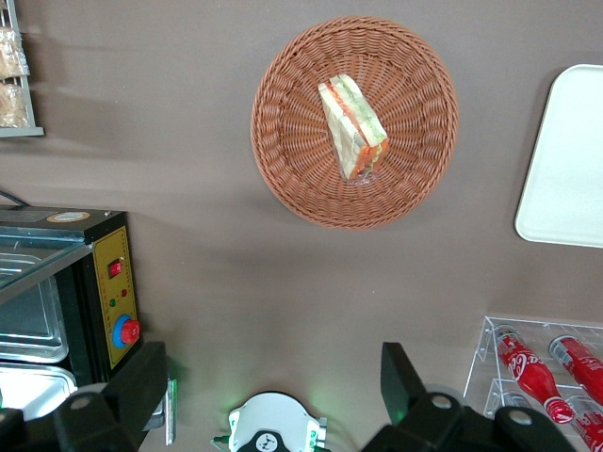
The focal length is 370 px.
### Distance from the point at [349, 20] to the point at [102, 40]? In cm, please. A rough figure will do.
about 38 centimetres

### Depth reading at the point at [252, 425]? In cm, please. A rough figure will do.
about 67 centimetres

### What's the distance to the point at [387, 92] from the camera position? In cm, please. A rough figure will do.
about 55 centimetres

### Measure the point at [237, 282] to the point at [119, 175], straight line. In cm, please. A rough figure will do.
about 27 centimetres

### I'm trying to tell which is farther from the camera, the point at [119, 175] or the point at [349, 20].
the point at [119, 175]

